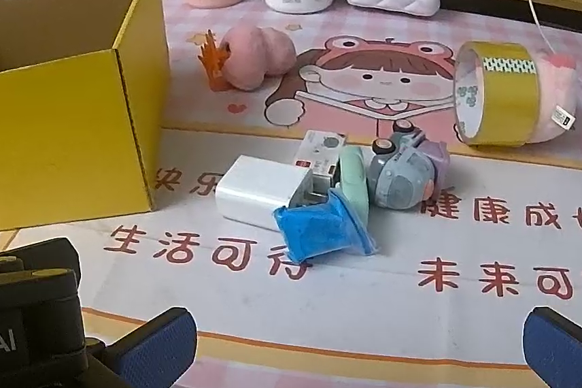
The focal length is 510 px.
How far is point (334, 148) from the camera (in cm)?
36.9
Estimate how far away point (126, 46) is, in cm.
27.6
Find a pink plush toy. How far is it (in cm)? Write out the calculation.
Position in the image: (260, 53)
Edges: (258, 27), (259, 87)
Size in pixels = √((259 - 258)² + (87 - 27)²) = 60 px
Real size ≈ 5.7 cm
Distance = focal length · real size / size in pixels = 510 · 5.7 / 60 = 48.5 cm
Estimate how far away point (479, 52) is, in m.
0.37
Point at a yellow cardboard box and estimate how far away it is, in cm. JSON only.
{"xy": [18, 111], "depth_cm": 25.3}
